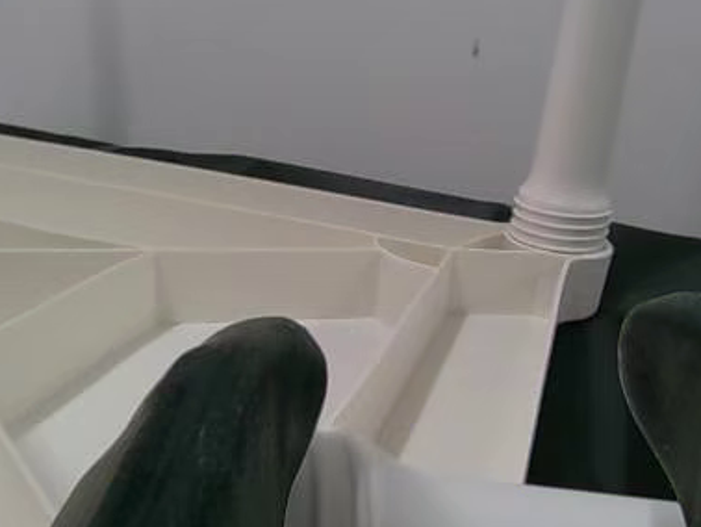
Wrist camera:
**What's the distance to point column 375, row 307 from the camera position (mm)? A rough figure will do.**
around 347 mm

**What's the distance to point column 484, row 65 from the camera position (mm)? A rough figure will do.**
around 580 mm

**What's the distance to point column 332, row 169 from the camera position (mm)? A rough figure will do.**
around 653 mm

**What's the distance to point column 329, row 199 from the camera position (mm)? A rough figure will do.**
around 416 mm

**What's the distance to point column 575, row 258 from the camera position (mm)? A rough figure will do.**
around 350 mm

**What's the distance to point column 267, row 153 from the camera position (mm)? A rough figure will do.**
around 676 mm

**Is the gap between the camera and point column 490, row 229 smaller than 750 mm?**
yes

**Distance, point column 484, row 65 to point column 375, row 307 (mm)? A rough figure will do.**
around 306 mm

